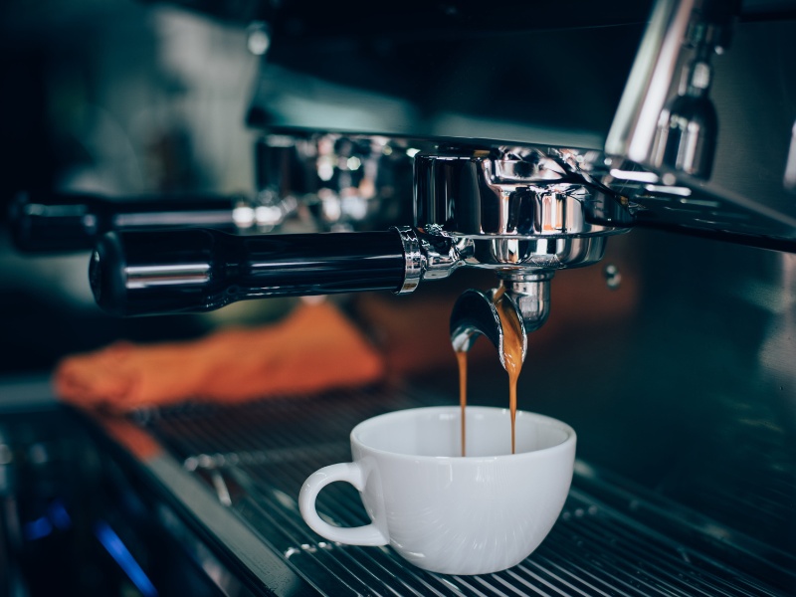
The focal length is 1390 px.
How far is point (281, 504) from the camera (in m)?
0.640
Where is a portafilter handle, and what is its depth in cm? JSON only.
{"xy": [247, 267], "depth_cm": 53.5}
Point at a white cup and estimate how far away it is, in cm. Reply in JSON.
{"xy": [452, 486], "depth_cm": 53.3}
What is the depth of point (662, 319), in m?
0.624
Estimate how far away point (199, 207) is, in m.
0.717
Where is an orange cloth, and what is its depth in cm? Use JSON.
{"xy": [227, 364], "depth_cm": 82.7}
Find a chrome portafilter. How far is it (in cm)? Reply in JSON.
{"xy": [512, 230], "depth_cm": 53.8}
